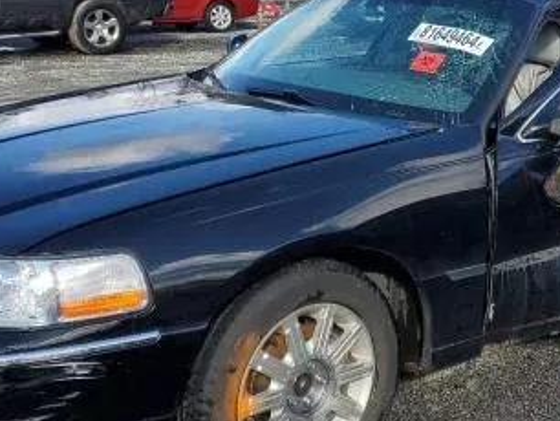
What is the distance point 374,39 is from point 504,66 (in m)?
0.63

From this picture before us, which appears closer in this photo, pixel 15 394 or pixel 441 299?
pixel 15 394

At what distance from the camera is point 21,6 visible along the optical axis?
12.7 meters

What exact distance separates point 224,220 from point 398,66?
3.88 feet

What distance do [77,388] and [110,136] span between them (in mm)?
977

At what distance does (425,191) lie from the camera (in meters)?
2.74

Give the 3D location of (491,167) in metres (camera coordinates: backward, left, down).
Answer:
(-2.87, -0.68, -0.14)

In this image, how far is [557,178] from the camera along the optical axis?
9.90 ft

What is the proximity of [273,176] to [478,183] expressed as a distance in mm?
702

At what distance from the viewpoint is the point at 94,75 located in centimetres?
1129

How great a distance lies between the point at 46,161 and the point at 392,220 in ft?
3.44

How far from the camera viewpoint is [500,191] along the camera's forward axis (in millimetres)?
2883

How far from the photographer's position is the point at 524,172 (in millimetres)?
2934

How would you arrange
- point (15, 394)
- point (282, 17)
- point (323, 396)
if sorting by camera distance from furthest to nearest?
1. point (282, 17)
2. point (323, 396)
3. point (15, 394)

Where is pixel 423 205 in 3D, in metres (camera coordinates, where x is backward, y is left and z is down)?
(-2.73, -0.43, -0.01)

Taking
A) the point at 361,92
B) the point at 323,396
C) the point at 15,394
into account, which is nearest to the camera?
the point at 15,394

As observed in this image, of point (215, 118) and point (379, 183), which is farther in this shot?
point (215, 118)

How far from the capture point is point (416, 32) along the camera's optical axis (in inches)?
134

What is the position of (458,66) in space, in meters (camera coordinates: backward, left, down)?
(-3.15, -0.63, -0.51)

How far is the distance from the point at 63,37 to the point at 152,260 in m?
12.2

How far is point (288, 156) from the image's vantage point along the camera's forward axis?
268cm

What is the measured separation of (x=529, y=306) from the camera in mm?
3044

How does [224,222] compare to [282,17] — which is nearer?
[224,222]
